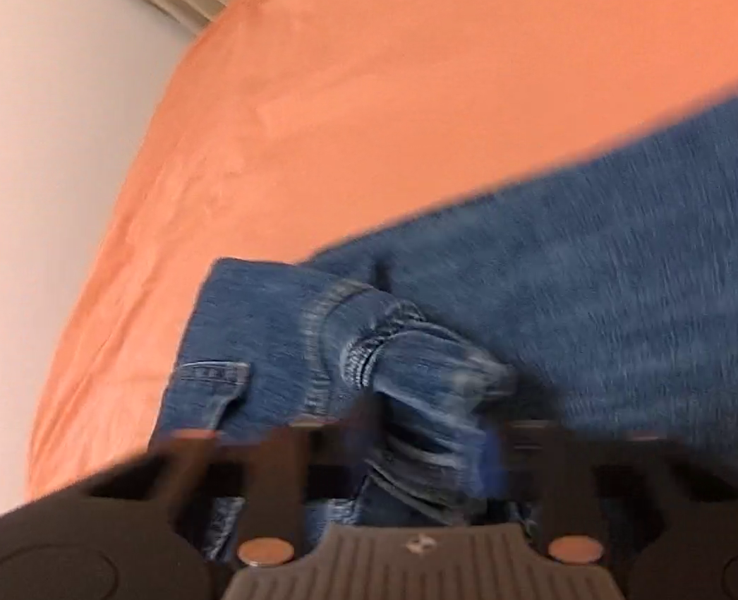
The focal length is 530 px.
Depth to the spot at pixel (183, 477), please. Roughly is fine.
8 centimetres.

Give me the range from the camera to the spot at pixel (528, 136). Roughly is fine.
21 centimetres.

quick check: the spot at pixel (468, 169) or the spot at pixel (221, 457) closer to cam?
The spot at pixel (221, 457).

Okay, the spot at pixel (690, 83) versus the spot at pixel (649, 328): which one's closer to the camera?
The spot at pixel (649, 328).

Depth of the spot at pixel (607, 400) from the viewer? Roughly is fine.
14 centimetres.

